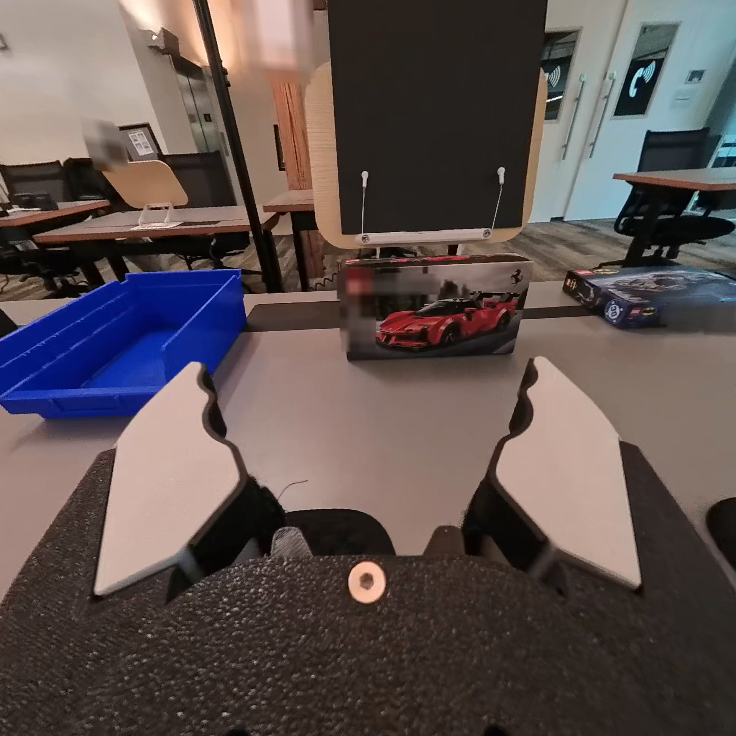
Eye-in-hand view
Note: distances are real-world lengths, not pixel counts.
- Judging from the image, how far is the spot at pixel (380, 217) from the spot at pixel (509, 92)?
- 0.237 m.
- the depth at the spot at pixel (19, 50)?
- 3.270 m.
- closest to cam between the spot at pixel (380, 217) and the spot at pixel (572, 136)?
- The spot at pixel (380, 217).
